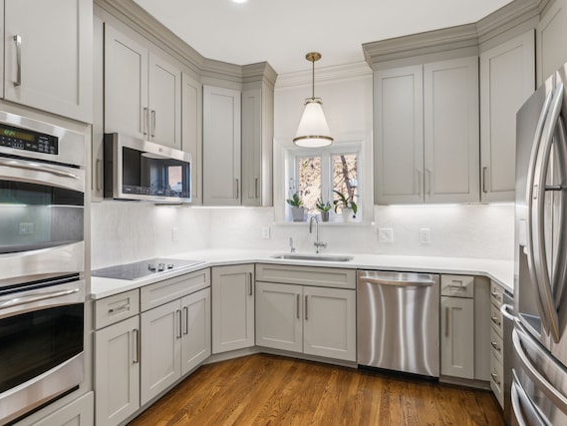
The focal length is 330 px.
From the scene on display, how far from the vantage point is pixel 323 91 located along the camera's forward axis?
3317 mm

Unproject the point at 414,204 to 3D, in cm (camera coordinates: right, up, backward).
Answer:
(109, 8, -272)

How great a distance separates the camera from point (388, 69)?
9.17 feet

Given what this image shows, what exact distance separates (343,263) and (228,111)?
181 centimetres

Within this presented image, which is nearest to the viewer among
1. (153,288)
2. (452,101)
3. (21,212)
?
(21,212)

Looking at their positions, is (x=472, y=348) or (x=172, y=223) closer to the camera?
(x=472, y=348)

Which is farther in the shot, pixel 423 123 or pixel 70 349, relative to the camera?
pixel 423 123

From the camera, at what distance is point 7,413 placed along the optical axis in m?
1.32

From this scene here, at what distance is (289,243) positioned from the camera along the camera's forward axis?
11.2ft

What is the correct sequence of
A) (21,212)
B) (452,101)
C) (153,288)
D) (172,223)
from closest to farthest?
1. (21,212)
2. (153,288)
3. (452,101)
4. (172,223)

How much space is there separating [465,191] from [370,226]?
2.94 feet

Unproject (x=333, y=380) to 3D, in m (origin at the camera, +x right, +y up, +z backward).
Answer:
(0.38, -1.28, -2.53)

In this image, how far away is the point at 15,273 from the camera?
1.34 m

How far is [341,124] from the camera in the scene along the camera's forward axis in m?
3.26

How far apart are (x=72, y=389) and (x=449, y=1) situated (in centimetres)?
318

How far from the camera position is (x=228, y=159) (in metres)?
3.19

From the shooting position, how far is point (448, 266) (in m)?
2.44

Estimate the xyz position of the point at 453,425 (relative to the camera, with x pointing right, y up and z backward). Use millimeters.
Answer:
(1028, -1278, -1967)

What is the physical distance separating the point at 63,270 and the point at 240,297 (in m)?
1.56

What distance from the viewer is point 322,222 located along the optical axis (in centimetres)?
325

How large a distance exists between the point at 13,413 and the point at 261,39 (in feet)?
9.09

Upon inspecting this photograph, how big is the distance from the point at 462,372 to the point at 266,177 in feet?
7.57

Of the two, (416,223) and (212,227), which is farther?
(212,227)
